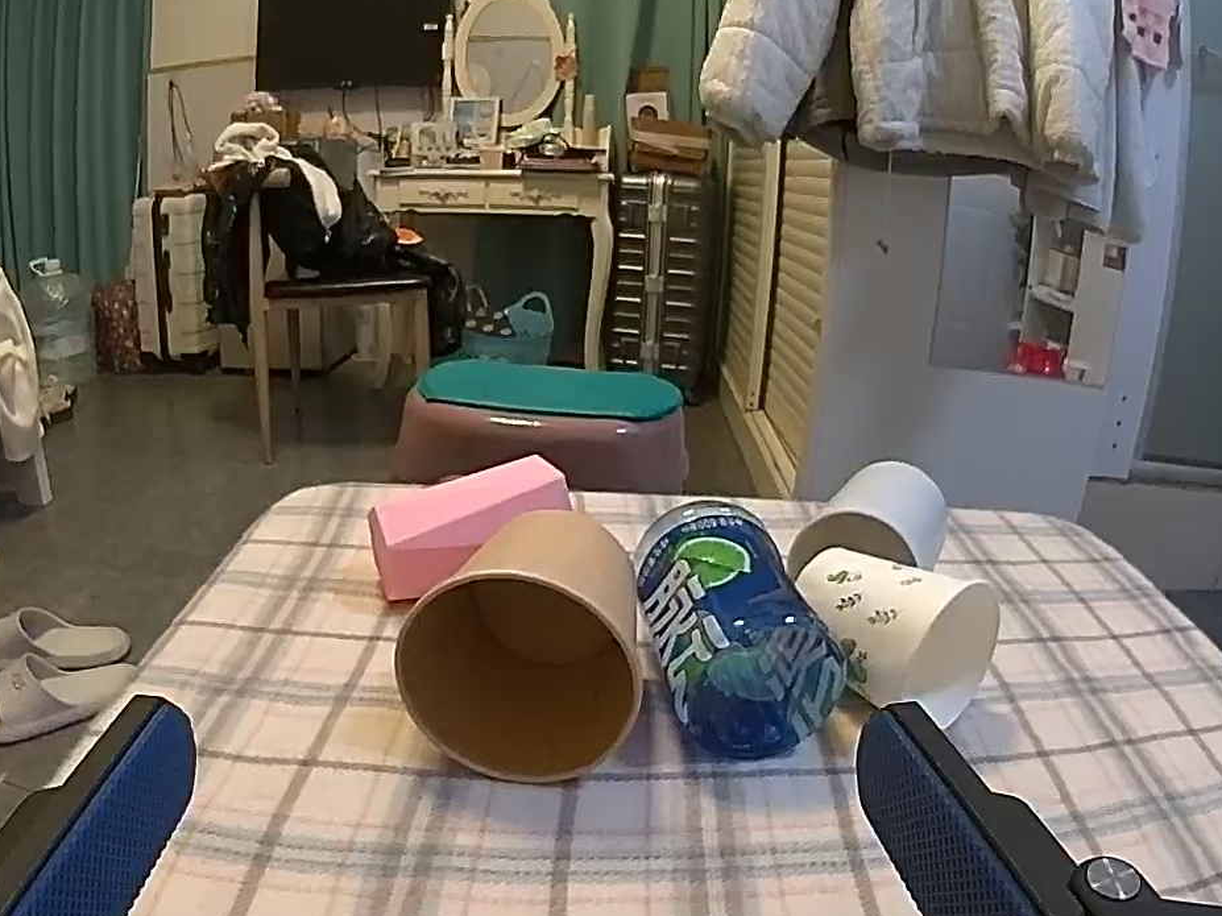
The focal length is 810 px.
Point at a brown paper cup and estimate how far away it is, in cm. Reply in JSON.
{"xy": [521, 658], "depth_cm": 36.3}
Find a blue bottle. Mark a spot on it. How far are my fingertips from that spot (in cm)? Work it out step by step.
Where the fingertips would meet: at (523, 686), depth: about 13.1 cm
Blue bottle: at (754, 670), depth: about 28.4 cm
Ahead = object depth - fingertip depth = 28.4 - 13.1 = 15.3 cm
Right of the fingertips: about 8.4 cm
Down from the fingertips: about 3.7 cm
Total distance = sqrt(ahead^2 + right^2 + down^2) = sqrt(15.3^2 + 8.4^2 + 3.7^2) = 17.8 cm
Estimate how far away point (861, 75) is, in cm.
94.2
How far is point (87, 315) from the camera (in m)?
2.65
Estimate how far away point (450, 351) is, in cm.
195.5
